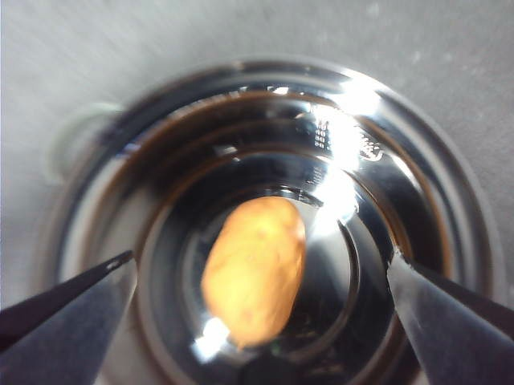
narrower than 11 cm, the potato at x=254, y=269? yes
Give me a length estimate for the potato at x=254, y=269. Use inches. 3.5 in
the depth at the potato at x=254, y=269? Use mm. 202 mm
